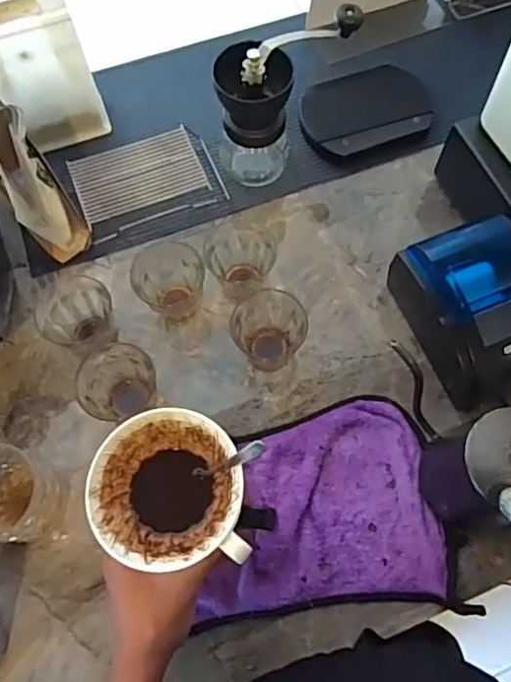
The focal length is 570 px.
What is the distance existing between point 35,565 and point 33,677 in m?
0.10

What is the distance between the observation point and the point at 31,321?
0.67m

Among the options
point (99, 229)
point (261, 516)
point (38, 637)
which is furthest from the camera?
point (99, 229)

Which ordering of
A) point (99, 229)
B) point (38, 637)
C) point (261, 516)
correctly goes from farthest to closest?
point (99, 229) > point (38, 637) > point (261, 516)

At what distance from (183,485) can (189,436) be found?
0.11 m

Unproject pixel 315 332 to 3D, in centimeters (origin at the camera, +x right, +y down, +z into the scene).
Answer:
(7.0, -1.0, 66.8)

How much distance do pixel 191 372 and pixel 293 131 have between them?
35.0cm

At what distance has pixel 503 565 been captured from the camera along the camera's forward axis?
57.9 cm

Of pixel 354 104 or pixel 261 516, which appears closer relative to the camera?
pixel 261 516

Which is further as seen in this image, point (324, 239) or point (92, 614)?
point (324, 239)

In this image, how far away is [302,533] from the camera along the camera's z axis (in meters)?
0.58

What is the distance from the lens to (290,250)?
70.1cm

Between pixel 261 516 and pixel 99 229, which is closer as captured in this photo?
pixel 261 516

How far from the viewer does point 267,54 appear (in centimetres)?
59.4

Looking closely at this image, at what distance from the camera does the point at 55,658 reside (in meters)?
0.56

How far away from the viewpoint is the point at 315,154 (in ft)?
2.42

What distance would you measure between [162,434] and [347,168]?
0.45 meters

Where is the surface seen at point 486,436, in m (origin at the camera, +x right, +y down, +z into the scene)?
(0.197, 0.080, 0.488)

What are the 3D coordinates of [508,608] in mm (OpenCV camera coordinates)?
(625, 658, 1439)

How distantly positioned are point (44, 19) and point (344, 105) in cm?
37.7

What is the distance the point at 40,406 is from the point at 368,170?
49.9cm

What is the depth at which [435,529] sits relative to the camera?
58.4 cm

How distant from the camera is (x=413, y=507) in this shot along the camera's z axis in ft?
1.94
